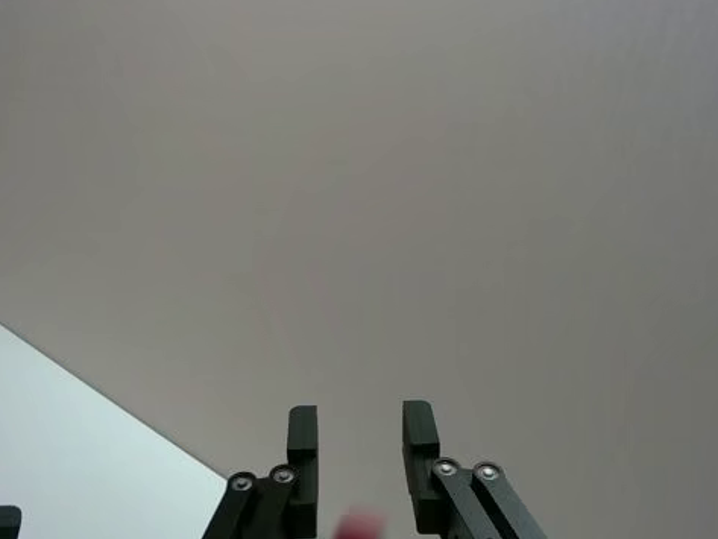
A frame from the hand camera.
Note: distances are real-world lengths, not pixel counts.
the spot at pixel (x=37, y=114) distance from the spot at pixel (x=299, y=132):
13.9 in
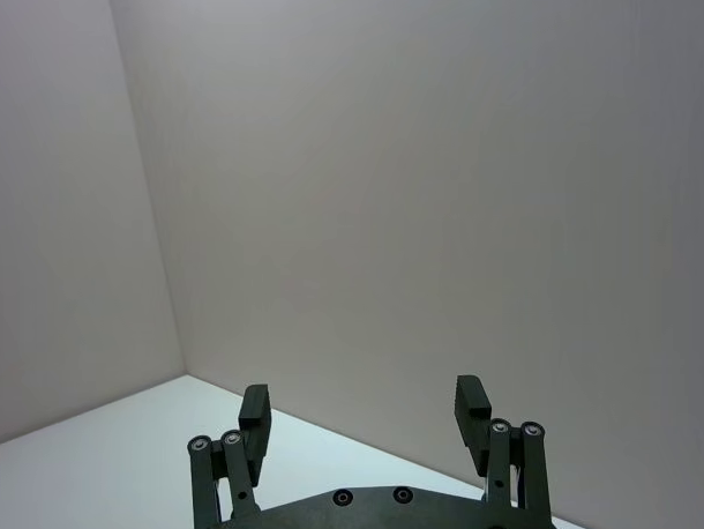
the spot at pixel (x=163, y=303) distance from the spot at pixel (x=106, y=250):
5.7 in
